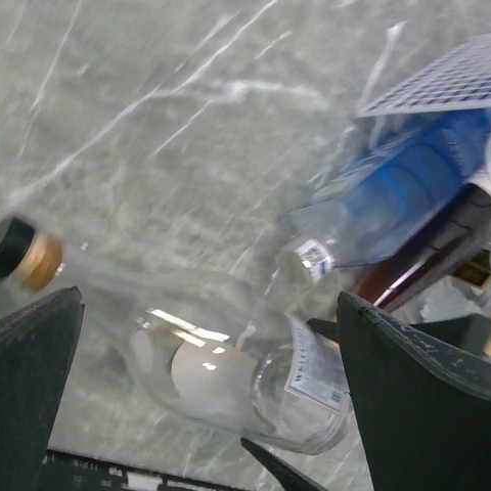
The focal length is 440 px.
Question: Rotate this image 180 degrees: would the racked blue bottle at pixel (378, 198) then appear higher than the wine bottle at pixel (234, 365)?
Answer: no

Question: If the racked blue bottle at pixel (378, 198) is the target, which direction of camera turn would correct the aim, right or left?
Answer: right

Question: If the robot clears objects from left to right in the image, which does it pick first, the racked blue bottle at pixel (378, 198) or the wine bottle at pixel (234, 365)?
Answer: the wine bottle

